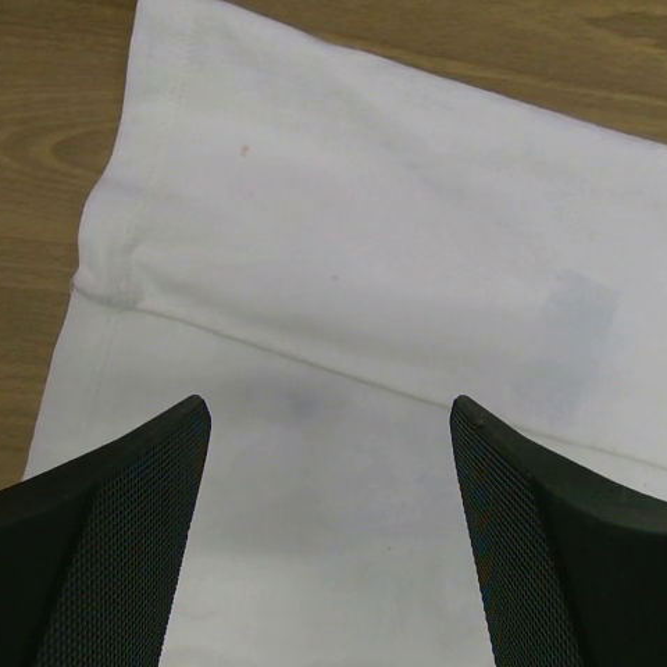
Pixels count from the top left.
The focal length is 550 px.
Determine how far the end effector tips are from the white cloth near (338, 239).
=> 0.094 metres.
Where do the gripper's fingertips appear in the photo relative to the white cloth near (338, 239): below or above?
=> Below.
